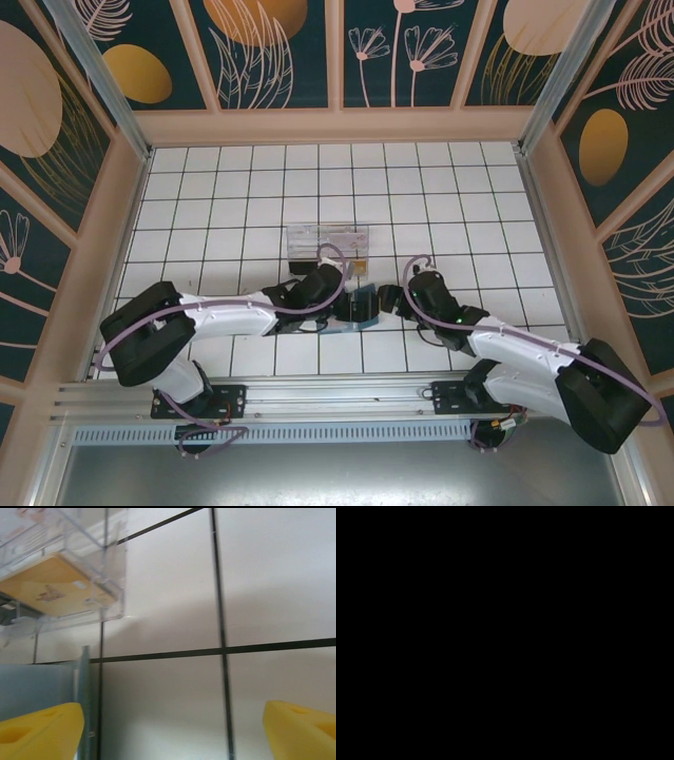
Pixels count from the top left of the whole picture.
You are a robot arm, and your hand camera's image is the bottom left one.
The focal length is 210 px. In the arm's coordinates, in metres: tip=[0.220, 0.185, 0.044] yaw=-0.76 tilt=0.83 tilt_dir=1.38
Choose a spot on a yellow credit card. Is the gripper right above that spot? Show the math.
Yellow credit card: pixel (53, 587)
Spot straight below the gripper: (201, 705)
Gap right in the image: about -0.098 m
Gap up in the image: about 0.084 m
Image right, in the arm's axes = (cos(yaw), sin(yaw)) = (cos(-0.76), sin(-0.76)) = (0.725, -0.689)
Image up, in the arm's axes = (-sin(yaw), cos(yaw)) = (0.689, 0.725)
Move = gap right * image right + gap up * image up = -0.098 * (0.725, -0.689) + 0.084 * (0.689, 0.725) = (-0.013, 0.128) m
New position = tip + move = (0.220, 0.185) + (-0.013, 0.128) = (0.207, 0.313) m
Distance to move = sqrt((-0.013)^2 + 0.128^2) = 0.129 m
Lined up (within 0.02 m)? 0.129 >= 0.02, so no
